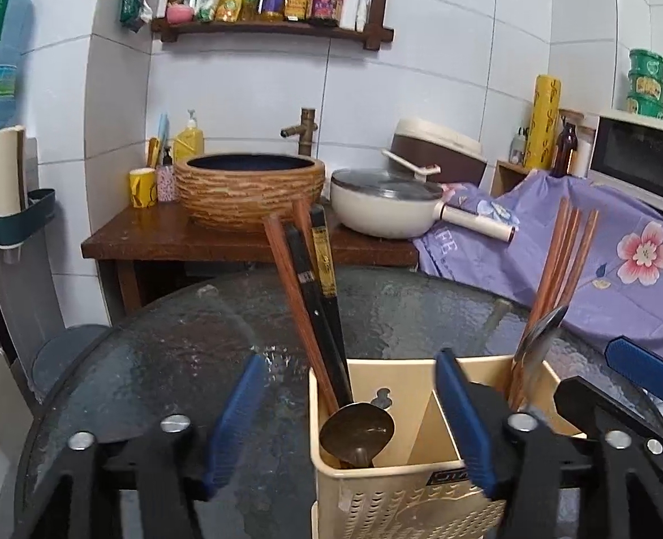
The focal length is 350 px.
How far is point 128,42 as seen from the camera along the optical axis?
2.253 feet

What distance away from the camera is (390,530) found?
0.153m

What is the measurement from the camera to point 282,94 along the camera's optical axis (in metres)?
1.004

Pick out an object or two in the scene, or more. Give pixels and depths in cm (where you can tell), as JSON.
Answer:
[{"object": "beige perforated utensil holder", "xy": [408, 518], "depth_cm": 14.4}, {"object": "woven basin", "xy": [255, 190], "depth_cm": 70.5}, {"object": "microwave", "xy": [657, 162]}, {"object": "wooden counter", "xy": [171, 238], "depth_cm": 71.4}, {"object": "dark spoon", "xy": [357, 436], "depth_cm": 14.7}, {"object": "round glass table", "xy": [193, 349]}]

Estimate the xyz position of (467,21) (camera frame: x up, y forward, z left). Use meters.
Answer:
(0.900, 0.945, -0.478)

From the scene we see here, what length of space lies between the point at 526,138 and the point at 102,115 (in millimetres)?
1364

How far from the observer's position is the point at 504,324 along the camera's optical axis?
1.691 feet

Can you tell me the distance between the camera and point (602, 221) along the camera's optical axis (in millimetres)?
709

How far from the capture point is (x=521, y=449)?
0.212 ft

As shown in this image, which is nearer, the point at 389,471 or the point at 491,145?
the point at 389,471

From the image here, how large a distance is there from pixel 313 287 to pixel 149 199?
37.71 inches

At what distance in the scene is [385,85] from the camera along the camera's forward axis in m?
1.033

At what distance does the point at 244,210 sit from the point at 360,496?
2.200 feet

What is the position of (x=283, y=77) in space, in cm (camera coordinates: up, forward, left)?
(61.1, 97.9, 16.1)

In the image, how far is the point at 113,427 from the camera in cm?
27.1

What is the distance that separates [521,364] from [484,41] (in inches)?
51.04

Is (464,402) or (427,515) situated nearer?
(464,402)

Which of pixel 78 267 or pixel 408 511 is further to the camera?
pixel 78 267
